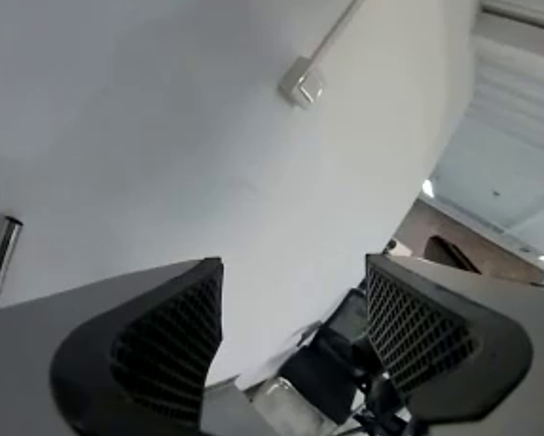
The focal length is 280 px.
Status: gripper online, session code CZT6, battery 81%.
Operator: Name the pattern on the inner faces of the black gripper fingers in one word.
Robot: Grid
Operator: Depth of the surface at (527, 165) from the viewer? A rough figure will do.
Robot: 2.4 m
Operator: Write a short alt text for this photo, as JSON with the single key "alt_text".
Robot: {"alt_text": "Tilted view from a gripper camera, with two black fingers in front of a pale wall and part of a room visible to the right."}
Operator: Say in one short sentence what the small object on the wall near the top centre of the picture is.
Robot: It is a white box, like a wall switch or socket, with a strip running up from it.
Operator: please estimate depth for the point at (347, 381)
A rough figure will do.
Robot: 2.0 m
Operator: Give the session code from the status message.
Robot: Session code CZT6
